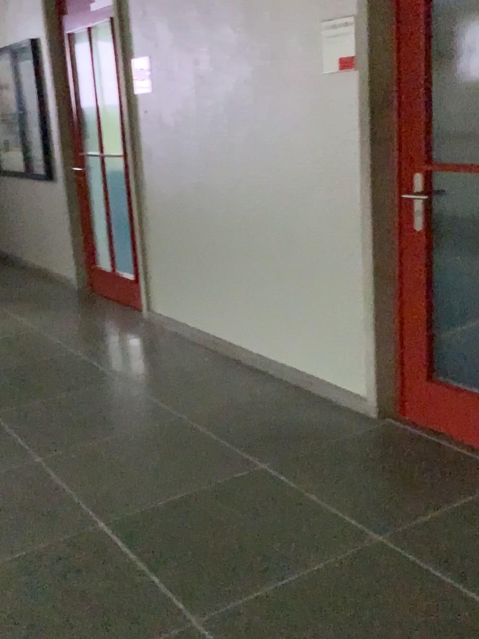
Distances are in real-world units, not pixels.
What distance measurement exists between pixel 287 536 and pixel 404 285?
118 centimetres

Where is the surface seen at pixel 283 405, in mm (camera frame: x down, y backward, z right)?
(405, -3789, 208)

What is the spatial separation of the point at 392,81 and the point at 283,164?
32.7 inches

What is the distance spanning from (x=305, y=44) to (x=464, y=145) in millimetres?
1150

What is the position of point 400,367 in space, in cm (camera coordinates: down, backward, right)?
(20, -338, 68)

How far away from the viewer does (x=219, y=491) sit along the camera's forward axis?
9.78 ft

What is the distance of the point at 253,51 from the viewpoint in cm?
384

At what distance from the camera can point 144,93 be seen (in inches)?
194

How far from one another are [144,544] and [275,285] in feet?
5.79

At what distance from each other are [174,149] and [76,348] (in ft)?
4.40

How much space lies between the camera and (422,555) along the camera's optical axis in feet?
8.14

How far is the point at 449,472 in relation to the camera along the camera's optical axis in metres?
2.99

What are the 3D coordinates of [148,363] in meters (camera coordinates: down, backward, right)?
(0.25, -4.49, -0.52)

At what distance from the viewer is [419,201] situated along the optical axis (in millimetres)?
3159

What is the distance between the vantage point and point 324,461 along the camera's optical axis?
316cm

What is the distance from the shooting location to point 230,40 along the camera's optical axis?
399 cm

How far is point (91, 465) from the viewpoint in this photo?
3.26m
